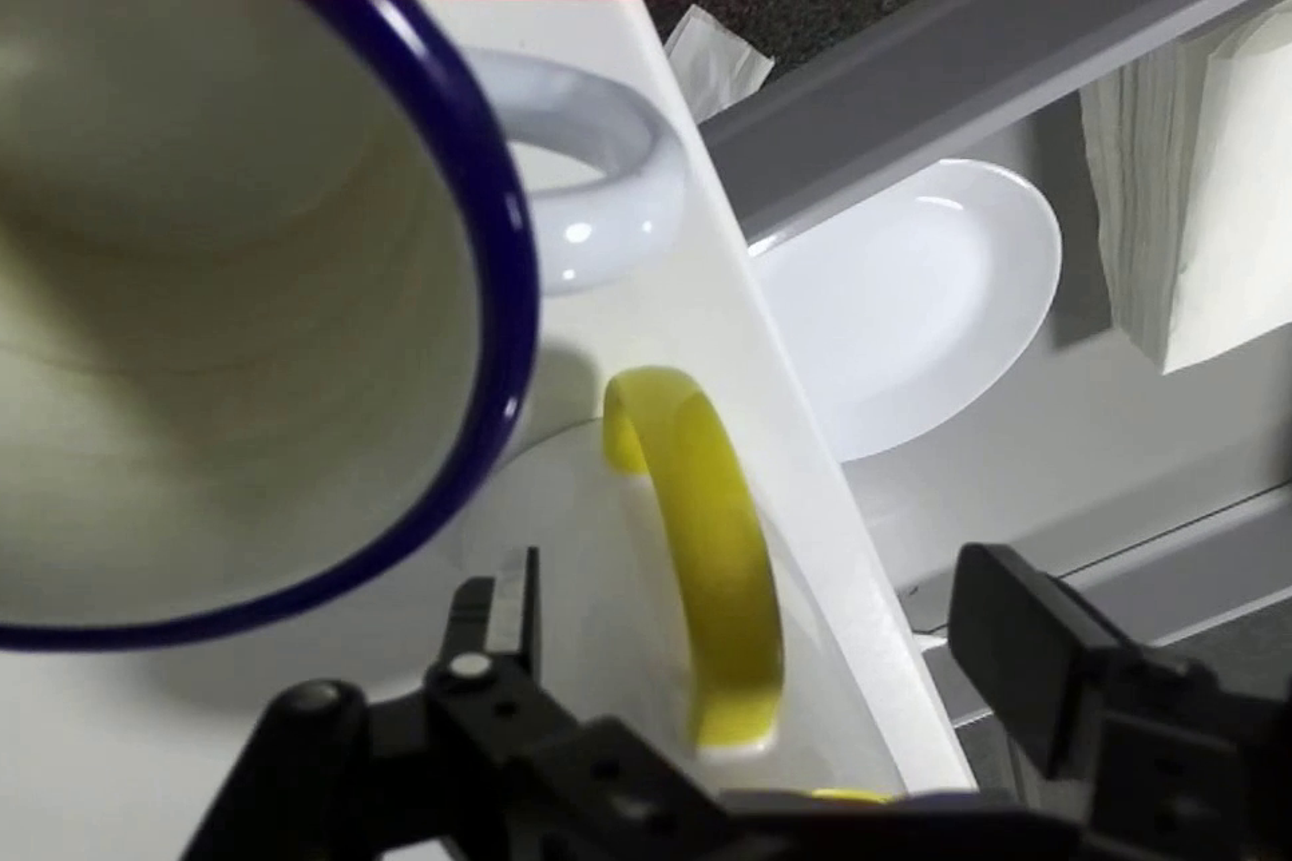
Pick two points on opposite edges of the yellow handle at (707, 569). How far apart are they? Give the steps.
Physical size ≈ 7.3 cm
Edges: (646, 367), (760, 744)
Apparent size = √((760 − 646)² + (744 − 367)²) = 394 px
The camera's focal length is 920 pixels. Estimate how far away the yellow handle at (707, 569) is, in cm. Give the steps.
Distance from the camera = focal length × physical size ÷ apparent size = 920 × 7.3 ÷ 394 = 17.0 cm
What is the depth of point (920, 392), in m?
0.516
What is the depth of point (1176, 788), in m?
0.088
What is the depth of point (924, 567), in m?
0.679
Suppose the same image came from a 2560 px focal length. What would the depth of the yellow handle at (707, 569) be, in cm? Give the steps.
Distance from the camera = focal length × physical size ÷ apparent size = 2560 × 7.3 ÷ 394 = 47.4 cm
